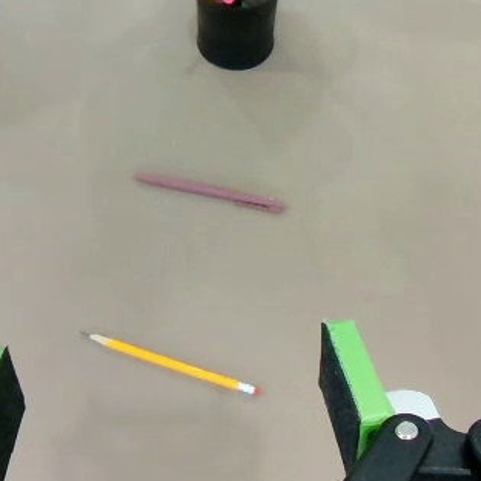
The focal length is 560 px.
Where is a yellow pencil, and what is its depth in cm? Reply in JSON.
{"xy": [108, 343], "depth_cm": 46.8}
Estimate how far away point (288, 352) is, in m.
0.455
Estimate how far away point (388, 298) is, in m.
0.463
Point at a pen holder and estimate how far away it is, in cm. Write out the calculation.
Pixel: (235, 40)
Edge pixels: (197, 7), (275, 7)
Span in the image = 275 − 197 = 78 px
Physical span ≈ 7.2 cm
Depth = focal length × physical span ÷ span in the image = 560 × 7.2 ÷ 78 = 51.7 cm
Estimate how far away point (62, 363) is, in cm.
46.9
